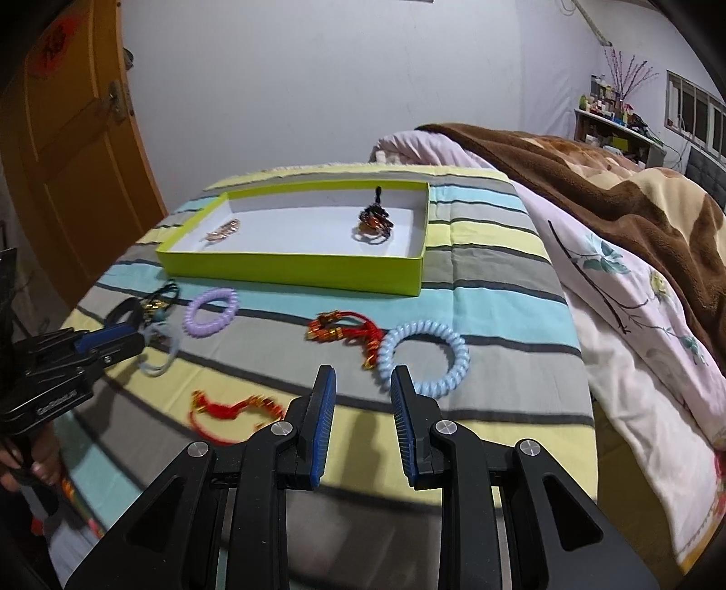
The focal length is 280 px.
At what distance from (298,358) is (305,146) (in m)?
1.305

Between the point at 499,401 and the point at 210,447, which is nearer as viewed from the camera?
the point at 210,447

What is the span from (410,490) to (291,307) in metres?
0.151

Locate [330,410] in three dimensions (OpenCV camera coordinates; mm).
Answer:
(-12, 40, 99)

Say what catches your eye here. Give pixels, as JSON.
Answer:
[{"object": "light blue coil tie", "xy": [424, 359]}]

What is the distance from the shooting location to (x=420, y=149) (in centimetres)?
57.4

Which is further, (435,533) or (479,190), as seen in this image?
(479,190)

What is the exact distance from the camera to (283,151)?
1.167m

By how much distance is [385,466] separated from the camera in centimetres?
12.1

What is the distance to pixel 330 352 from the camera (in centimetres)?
17.5

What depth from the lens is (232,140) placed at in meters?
1.051

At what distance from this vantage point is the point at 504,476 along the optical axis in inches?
2.45

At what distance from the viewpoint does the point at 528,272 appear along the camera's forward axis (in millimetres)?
203

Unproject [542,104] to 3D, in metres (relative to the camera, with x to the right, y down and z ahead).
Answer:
(1.224, -1.353, 1.214)

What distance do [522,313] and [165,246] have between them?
0.355 metres

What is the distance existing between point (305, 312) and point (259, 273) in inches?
2.33

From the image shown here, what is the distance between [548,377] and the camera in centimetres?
13.8

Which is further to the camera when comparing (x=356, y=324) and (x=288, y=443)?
(x=356, y=324)
